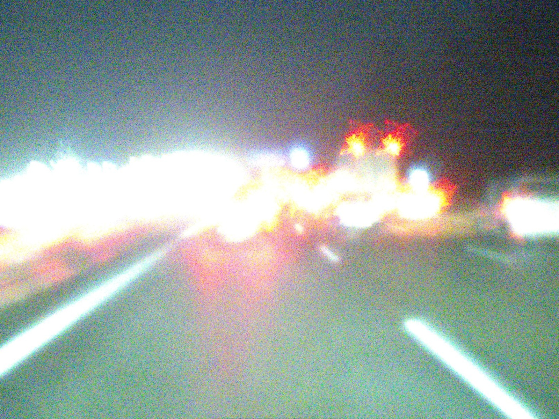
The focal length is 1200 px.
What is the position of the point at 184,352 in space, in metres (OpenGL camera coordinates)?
(-0.89, -1.35, -11.32)

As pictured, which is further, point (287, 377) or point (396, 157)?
point (396, 157)

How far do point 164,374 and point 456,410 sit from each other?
2683 mm

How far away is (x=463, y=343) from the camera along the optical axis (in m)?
12.1

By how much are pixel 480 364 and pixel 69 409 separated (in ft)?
11.8

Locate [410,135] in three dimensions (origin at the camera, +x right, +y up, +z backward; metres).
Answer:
(8.01, 4.50, -73.18)

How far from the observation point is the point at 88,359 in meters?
10.9

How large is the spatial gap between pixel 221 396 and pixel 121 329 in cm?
424

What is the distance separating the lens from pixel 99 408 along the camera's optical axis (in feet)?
27.7

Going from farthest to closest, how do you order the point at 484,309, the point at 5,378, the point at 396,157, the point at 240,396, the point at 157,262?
the point at 396,157 > the point at 157,262 > the point at 484,309 > the point at 5,378 > the point at 240,396

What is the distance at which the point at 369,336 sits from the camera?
12547 mm

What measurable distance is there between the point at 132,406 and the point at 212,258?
20429 mm

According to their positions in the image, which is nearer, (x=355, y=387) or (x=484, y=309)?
(x=355, y=387)

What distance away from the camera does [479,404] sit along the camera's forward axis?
30.1ft

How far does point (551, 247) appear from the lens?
29866 millimetres

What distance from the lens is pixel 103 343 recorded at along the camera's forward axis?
12.0 m

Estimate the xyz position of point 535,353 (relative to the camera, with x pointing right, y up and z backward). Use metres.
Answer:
(2.51, -1.40, -11.81)

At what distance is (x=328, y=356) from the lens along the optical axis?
11382 millimetres

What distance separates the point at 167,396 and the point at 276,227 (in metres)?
20.3

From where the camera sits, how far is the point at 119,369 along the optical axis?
10.2m

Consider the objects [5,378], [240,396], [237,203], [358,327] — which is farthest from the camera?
[237,203]

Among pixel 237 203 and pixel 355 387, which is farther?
pixel 237 203

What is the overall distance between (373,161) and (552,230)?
43740 millimetres
